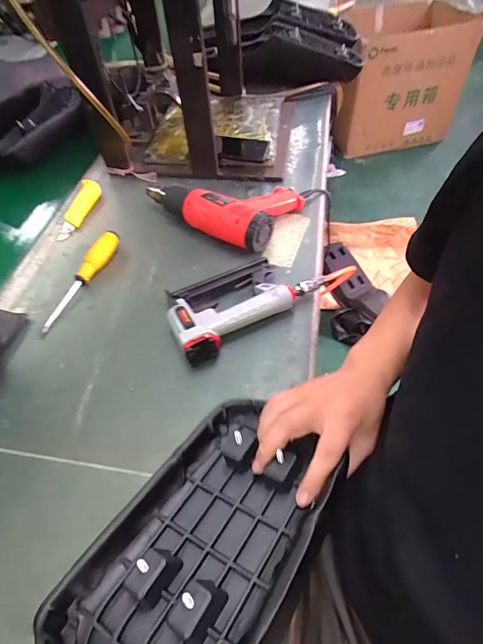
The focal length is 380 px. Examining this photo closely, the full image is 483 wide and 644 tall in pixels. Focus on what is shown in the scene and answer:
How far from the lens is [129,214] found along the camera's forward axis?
0.77 metres

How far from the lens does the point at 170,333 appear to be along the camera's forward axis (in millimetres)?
604

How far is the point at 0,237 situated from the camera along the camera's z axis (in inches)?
36.86

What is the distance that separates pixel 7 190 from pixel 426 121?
6.601 ft

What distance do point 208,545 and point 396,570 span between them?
17.1 centimetres

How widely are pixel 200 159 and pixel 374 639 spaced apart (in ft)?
2.74

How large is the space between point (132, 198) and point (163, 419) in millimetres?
517

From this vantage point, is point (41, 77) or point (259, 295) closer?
point (259, 295)

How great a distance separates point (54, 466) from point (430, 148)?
2.34 meters

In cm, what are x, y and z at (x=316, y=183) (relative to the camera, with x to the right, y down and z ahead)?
(17.0, -31.3, 85.6)

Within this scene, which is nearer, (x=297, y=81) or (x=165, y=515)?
(x=165, y=515)

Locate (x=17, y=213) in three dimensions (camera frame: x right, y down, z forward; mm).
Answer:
(-573, -279, 968)

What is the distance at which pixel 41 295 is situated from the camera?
654 mm

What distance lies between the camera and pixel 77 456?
0.47 meters

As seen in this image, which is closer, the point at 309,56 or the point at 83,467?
the point at 83,467

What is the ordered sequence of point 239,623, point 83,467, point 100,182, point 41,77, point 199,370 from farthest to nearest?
point 41,77
point 100,182
point 199,370
point 83,467
point 239,623

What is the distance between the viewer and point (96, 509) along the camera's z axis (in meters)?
0.44

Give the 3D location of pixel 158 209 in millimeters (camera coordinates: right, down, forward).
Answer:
(-164, -224, 752)

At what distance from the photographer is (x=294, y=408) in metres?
0.38

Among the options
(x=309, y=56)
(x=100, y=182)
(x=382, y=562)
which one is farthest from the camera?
(x=309, y=56)

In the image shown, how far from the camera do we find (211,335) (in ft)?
1.71

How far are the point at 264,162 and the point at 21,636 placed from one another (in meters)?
0.84

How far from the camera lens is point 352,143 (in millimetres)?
1985
